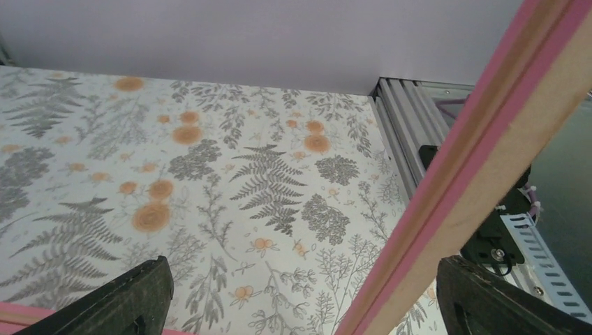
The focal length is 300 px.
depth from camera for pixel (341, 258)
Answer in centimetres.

About 34.1 centimetres.

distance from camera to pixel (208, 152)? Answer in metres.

About 0.430 metres.

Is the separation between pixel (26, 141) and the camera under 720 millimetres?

Yes.

